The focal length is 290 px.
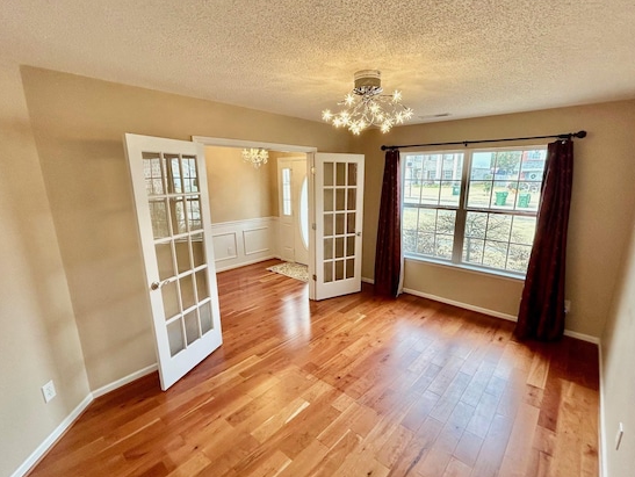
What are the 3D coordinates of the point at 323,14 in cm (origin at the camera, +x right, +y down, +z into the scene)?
(3, -91, 123)

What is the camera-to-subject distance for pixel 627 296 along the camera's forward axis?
1.99 metres

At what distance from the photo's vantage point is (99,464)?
1.71m

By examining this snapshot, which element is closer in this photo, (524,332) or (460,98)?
(460,98)

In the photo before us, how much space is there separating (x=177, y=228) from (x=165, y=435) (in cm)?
145

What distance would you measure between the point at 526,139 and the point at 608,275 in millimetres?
1506

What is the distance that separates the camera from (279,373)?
249 cm

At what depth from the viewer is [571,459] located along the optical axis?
5.44ft

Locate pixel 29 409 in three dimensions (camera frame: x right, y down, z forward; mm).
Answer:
(-1672, 998, 1744)

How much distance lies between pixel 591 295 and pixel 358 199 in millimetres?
2661

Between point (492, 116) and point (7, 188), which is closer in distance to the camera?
point (7, 188)

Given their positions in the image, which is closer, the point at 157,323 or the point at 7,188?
the point at 7,188

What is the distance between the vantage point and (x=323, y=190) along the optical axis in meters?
3.67

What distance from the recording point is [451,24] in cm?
129

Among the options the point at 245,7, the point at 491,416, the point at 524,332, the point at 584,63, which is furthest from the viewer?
the point at 524,332

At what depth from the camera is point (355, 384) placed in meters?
2.34

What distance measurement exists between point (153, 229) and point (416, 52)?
2.06 metres

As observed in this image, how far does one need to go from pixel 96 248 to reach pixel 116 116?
37.3 inches

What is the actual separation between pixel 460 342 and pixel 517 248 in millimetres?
1285

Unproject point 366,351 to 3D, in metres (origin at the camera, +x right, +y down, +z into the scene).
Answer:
(0.47, 1.09, 2.78)

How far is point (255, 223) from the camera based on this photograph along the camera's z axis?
5670mm

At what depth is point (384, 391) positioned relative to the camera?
2260 millimetres

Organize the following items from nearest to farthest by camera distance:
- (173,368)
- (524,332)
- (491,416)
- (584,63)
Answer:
(584,63), (491,416), (173,368), (524,332)
